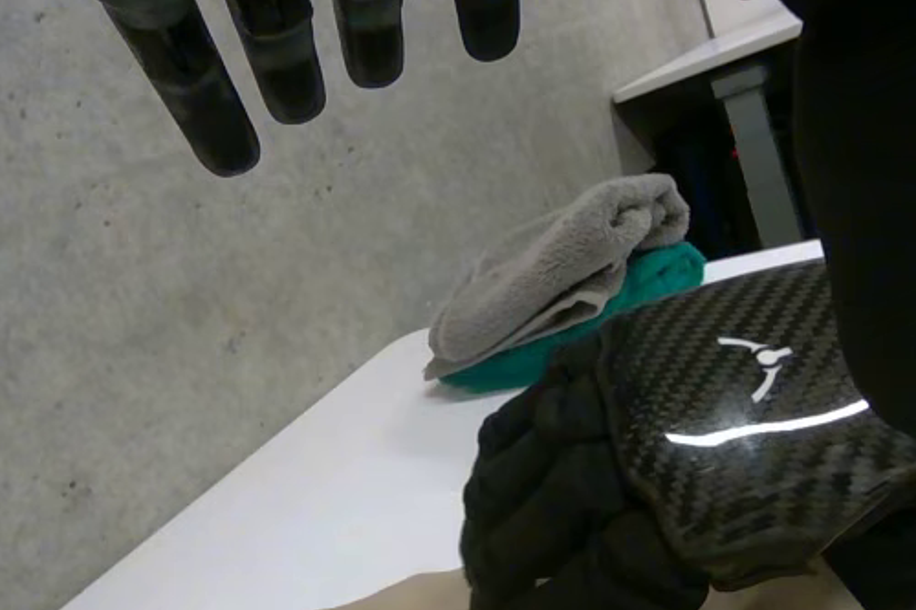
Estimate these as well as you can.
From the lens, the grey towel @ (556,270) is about 53 centimeters away.
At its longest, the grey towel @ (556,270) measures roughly 24 centimeters.
